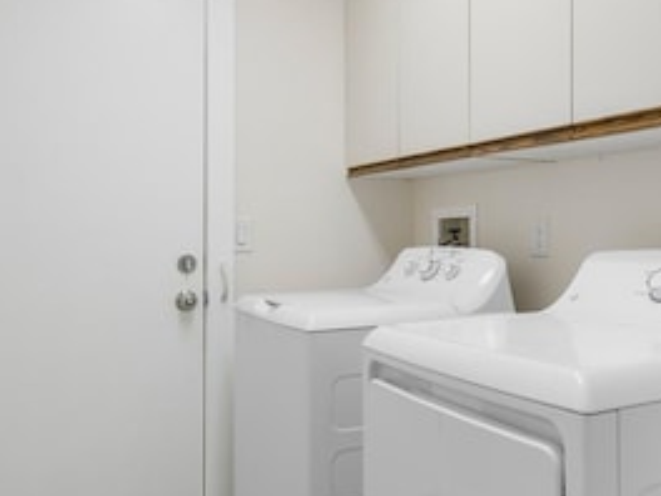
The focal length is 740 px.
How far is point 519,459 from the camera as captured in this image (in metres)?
0.98

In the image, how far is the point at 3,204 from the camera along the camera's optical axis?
7.77 ft

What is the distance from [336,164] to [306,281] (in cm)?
45

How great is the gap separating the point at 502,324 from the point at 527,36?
0.75 m

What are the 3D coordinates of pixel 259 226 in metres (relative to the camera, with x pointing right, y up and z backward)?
(-0.23, 0.07, -2.67)

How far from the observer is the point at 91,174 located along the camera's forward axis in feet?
8.08

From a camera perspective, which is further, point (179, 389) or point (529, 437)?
point (179, 389)

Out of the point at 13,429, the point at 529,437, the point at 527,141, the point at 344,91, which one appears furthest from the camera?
the point at 344,91

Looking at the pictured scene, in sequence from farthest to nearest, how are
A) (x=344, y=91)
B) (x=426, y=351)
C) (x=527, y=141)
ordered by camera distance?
(x=344, y=91), (x=527, y=141), (x=426, y=351)

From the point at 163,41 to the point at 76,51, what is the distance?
0.27m

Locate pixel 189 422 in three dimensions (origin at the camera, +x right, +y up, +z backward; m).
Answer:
(-0.46, -0.59, -2.55)

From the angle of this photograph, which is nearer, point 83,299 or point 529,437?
point 529,437

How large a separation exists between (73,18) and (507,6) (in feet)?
4.44

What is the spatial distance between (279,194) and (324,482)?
119 centimetres

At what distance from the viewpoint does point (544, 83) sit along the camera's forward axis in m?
1.71

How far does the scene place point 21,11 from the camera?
2415mm

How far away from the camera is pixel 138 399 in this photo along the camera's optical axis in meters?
2.50

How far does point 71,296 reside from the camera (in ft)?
7.96

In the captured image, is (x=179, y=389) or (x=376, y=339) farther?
(x=179, y=389)

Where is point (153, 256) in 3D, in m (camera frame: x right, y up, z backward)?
(-0.56, -0.04, -2.53)

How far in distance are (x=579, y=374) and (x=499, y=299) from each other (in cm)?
115

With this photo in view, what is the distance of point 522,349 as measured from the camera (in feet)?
3.68

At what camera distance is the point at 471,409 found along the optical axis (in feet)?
3.74
